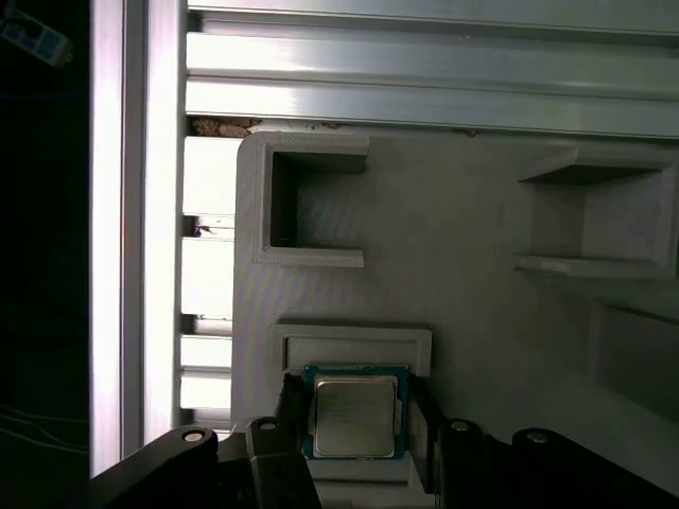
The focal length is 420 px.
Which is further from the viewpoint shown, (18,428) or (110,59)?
(18,428)

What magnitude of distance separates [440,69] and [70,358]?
114.9 centimetres

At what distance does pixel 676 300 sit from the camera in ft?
0.542

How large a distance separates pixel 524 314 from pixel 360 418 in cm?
7.6

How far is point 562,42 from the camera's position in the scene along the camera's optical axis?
16.4 centimetres

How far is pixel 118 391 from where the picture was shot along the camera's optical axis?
172mm

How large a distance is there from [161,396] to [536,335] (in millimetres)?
154

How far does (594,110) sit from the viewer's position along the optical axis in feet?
0.544

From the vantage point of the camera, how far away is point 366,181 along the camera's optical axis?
0.161 m

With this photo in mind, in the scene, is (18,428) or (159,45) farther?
(18,428)

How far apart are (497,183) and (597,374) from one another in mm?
86

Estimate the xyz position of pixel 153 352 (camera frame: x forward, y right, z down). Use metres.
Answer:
(0.173, -0.076, 0.037)

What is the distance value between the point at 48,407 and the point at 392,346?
119.4 cm

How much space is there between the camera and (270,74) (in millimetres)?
165

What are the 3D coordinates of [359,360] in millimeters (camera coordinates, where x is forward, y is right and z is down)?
(157, 8, 36)

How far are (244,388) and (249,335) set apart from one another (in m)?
0.021

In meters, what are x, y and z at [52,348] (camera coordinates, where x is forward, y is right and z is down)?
(1.019, -0.698, 0.210)

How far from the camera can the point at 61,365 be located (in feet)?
3.359

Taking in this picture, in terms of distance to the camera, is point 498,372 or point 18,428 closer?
point 498,372

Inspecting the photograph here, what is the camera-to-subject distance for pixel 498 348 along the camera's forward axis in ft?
0.542

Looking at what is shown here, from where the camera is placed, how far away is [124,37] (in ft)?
0.532
